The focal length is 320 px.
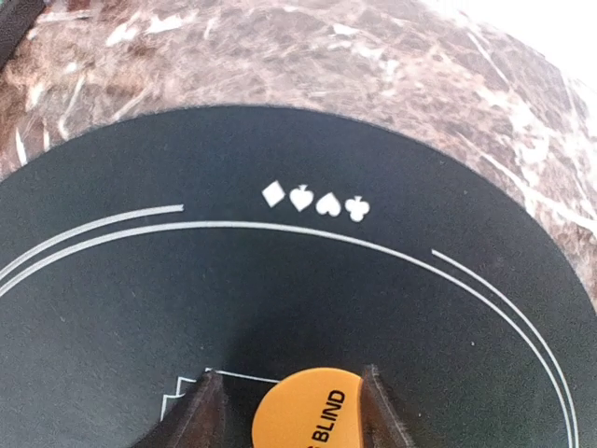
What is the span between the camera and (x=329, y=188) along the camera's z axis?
0.404 ft

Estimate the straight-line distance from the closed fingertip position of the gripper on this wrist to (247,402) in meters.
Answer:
0.02

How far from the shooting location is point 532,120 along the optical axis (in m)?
0.15

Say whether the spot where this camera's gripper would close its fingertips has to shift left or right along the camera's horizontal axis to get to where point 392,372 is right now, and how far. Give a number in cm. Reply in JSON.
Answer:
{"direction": "right", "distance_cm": 3.8}

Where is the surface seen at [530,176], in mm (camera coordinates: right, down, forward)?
(128, -26, 136)

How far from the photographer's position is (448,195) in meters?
0.13

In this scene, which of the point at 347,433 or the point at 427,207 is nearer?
the point at 347,433

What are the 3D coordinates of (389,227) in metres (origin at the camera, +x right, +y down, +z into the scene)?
(0.039, 0.001, 0.121)

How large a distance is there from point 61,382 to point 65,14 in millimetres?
214

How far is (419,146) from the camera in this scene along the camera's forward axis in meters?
0.13

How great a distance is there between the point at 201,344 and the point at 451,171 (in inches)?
4.94

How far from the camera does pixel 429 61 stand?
148 millimetres

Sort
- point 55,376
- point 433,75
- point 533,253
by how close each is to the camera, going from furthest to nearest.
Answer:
point 433,75 → point 533,253 → point 55,376

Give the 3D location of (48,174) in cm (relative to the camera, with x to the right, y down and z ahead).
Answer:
(-11.0, -2.3, 11.6)

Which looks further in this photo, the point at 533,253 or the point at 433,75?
the point at 433,75

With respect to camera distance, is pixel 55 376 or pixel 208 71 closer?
pixel 55 376

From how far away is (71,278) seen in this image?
0.349 ft

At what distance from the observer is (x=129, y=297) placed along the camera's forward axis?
0.11 metres

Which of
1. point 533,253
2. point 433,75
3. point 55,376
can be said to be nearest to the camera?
point 55,376

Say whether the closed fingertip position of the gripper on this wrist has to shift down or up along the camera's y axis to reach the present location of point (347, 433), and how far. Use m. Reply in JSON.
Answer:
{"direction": "down", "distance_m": 0.022}

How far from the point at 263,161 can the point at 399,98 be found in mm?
74

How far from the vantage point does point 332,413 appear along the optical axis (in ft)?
0.32

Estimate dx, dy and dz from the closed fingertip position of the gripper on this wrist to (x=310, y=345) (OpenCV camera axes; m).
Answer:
(0.007, -0.009, 0.015)

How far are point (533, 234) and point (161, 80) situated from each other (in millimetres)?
194

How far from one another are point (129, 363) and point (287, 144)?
0.11 metres

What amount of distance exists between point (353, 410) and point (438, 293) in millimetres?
56

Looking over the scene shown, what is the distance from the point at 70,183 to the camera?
0.12 meters
